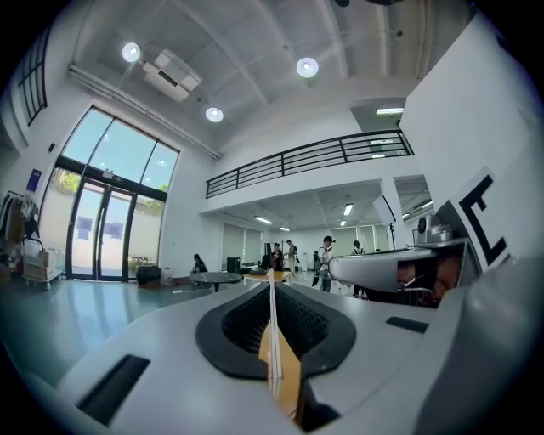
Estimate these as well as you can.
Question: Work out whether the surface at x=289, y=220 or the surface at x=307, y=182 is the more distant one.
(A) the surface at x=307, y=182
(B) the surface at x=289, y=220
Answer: B

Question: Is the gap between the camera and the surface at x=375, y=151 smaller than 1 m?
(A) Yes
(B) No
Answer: B

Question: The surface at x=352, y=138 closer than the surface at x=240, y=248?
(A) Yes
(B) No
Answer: A

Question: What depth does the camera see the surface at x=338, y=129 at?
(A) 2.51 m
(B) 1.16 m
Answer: A

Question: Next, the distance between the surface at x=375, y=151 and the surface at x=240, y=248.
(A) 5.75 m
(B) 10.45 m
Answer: A

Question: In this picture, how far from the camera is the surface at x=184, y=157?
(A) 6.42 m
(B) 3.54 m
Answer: B

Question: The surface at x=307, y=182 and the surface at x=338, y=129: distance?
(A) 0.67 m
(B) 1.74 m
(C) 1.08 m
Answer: B

